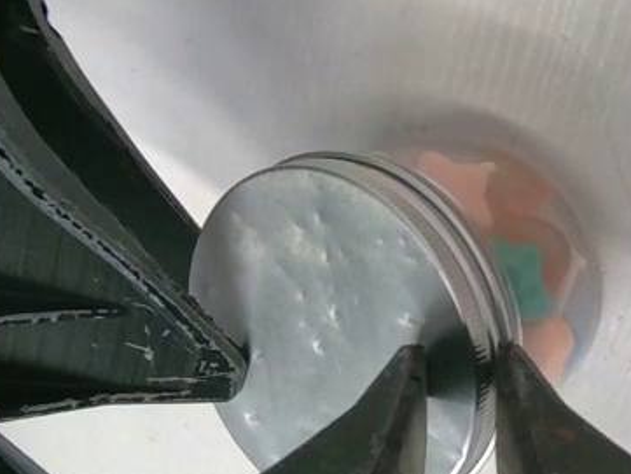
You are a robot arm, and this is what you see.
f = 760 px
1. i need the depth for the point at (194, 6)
Depth: 263mm.
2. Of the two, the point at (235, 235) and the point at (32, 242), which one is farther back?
My answer is the point at (235, 235).
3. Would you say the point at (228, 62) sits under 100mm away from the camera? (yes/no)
No.
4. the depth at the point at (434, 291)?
I'd estimate 144mm.
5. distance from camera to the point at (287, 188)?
Maybe 165mm.
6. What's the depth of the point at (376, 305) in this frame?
Estimated at 154mm.
